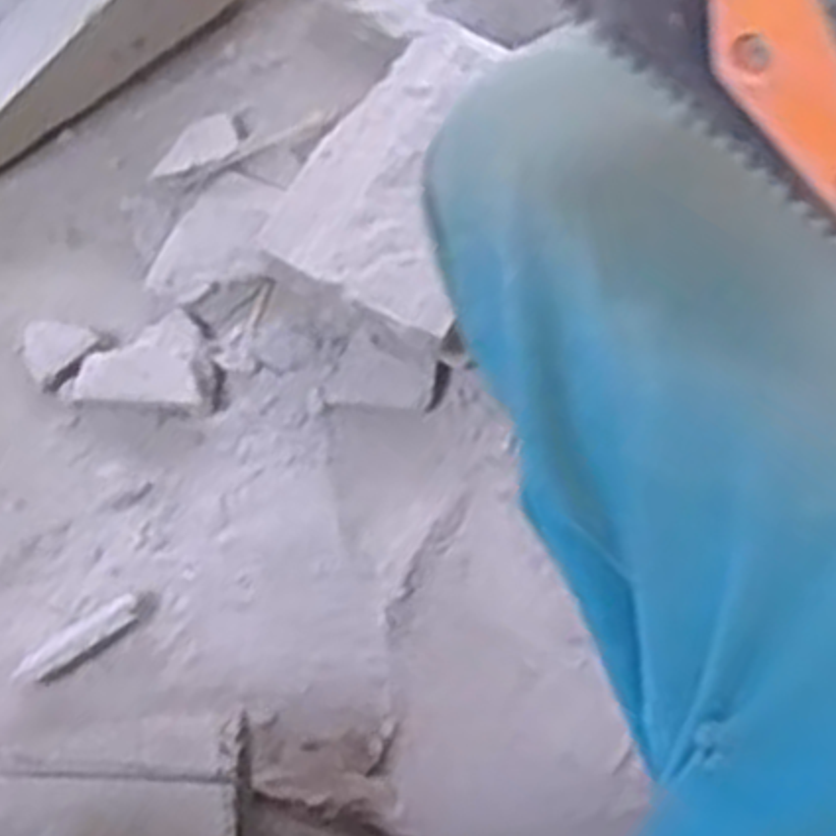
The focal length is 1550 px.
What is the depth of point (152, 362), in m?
0.740
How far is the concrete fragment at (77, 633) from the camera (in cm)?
70.4
